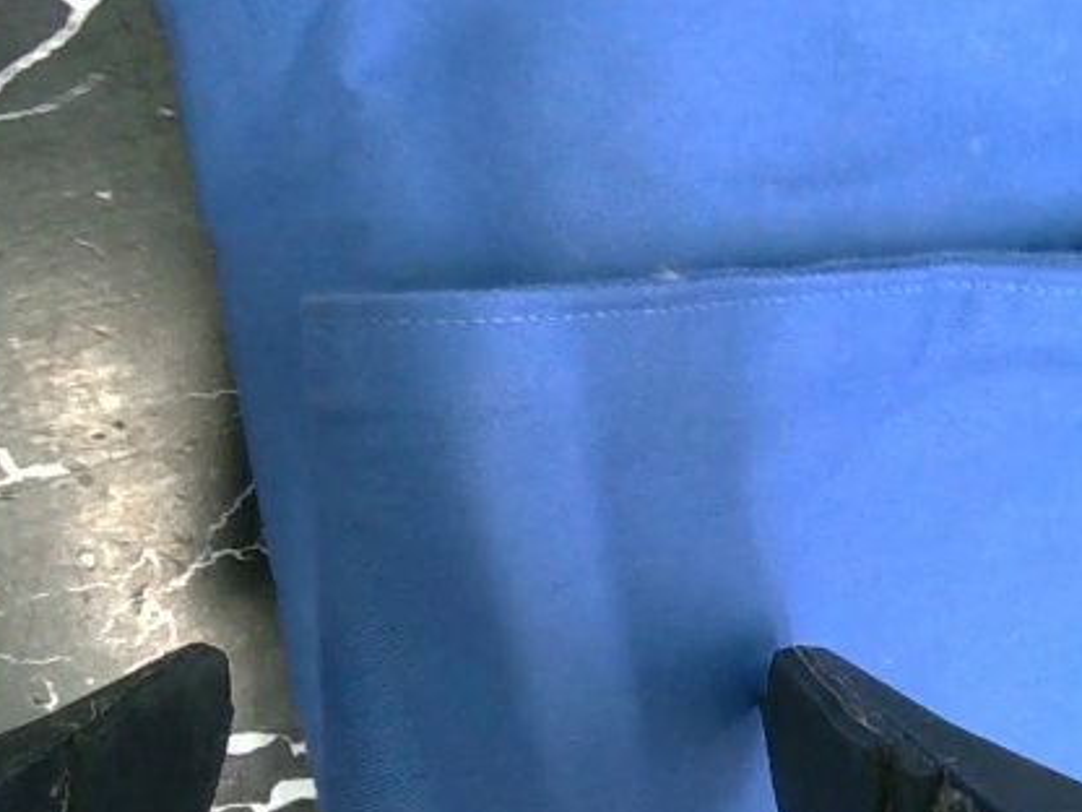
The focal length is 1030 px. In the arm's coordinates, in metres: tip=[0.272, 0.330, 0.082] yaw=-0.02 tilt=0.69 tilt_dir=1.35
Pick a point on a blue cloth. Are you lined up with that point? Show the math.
Blue cloth: at (724, 290)
Where the gripper would land if it went straight down: (495, 663)
Gap right in the image ≈ 0.028 m
Gap up in the image ≈ 0.053 m
Image right, in the arm's axes = (cos(yaw), sin(yaw)) = (cos(-0.02), sin(-0.02)) = (1.000, -0.020)
Image up, in the arm's axes = (-sin(yaw), cos(yaw)) = (0.020, 1.000)
Move = gap right * image right + gap up * image up = 0.028 * (1.000, -0.020) + 0.053 * (0.020, 1.000) = (0.029, 0.052) m
Target = tip + move = (0.272, 0.330) + (0.029, 0.052) = (0.301, 0.382) m
Length of the move = sqrt(0.029^2 + 0.052^2) = 0.060 m
Lined up (within 0.02 m)? 0.060 >= 0.02, so no
